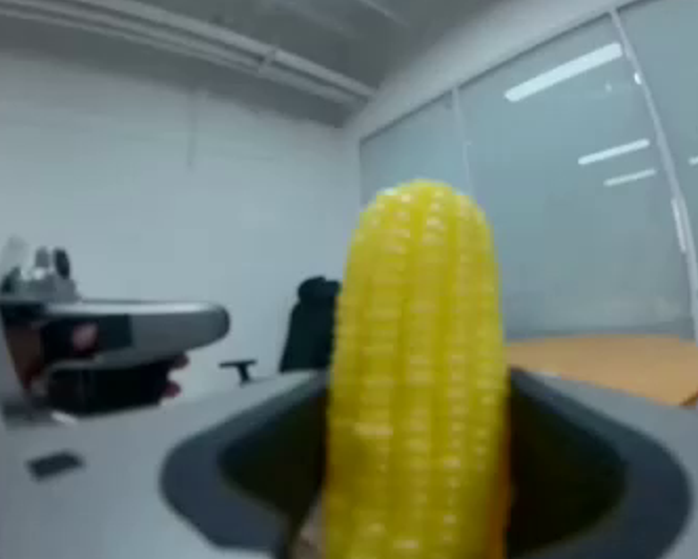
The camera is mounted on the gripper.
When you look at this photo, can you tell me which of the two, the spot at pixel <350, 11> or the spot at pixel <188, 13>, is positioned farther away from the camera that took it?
The spot at pixel <350, 11> is the farther one.
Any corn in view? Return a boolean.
true
